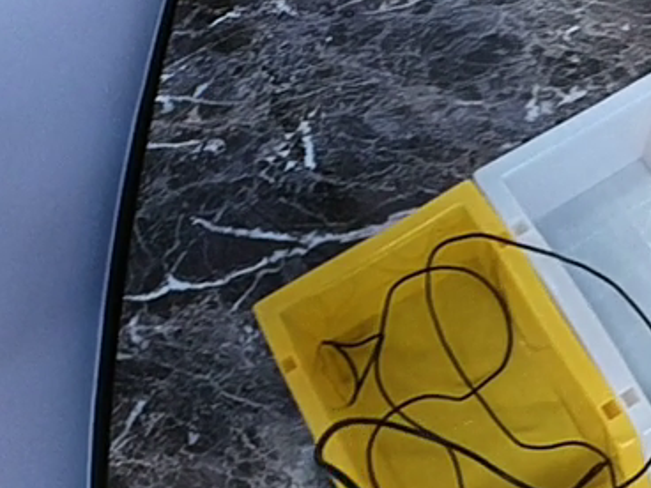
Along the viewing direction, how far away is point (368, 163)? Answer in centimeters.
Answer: 38.5 cm
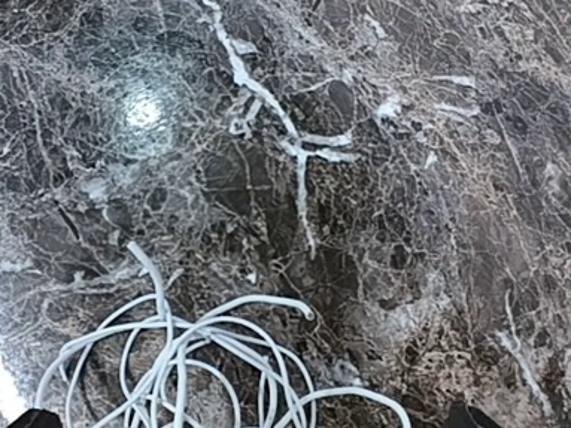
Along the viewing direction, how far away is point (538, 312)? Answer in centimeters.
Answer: 21.0 cm
